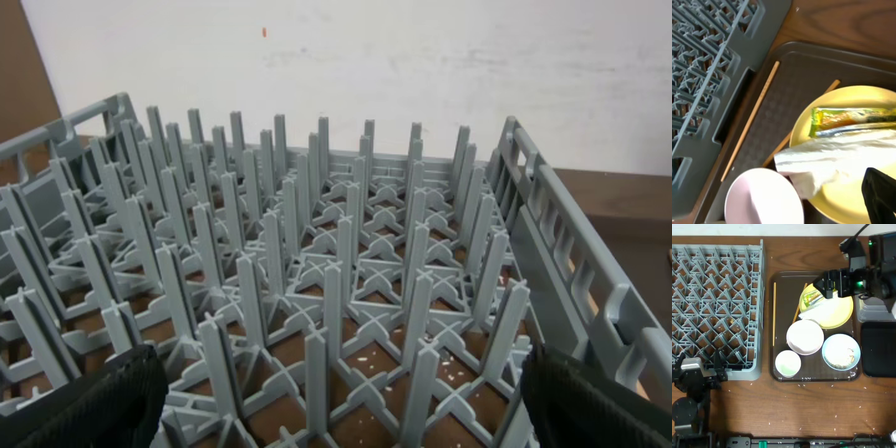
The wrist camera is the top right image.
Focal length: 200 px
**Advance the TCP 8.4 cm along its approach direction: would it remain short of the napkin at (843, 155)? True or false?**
true

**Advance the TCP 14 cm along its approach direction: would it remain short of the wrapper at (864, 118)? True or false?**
true

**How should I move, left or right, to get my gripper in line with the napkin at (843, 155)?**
right

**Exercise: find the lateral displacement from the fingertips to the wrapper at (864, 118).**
right 14 cm

